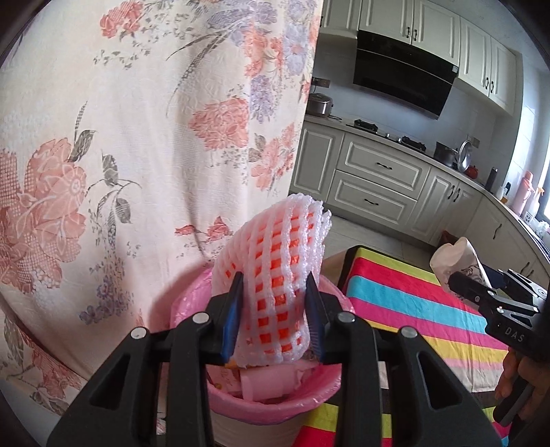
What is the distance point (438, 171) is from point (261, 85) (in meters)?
1.622

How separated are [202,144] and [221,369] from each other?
33.3 cm

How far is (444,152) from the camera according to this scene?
1.180 m

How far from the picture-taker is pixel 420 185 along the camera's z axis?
136.3 cm

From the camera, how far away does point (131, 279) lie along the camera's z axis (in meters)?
0.188

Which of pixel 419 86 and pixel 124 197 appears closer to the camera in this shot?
pixel 124 197

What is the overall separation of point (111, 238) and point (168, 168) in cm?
9.9

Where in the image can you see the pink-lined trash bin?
(268, 401)

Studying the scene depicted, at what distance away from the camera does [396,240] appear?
1.686m

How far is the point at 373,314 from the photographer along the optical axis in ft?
1.158

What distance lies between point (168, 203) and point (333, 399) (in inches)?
13.63

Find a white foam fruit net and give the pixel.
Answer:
(275, 275)

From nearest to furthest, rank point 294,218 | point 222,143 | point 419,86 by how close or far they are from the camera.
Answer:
1. point 294,218
2. point 222,143
3. point 419,86

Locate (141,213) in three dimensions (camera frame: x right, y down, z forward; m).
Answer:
(-0.139, -0.014, 0.192)

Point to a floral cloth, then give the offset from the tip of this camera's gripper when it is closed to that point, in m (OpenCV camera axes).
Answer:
(138, 155), offset (-0.128, -0.102, 0.032)

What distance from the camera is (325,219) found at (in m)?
0.122

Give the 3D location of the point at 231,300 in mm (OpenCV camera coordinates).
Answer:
(-19, 33, 90)

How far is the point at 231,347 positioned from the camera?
73mm

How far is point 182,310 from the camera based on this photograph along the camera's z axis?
24.1cm
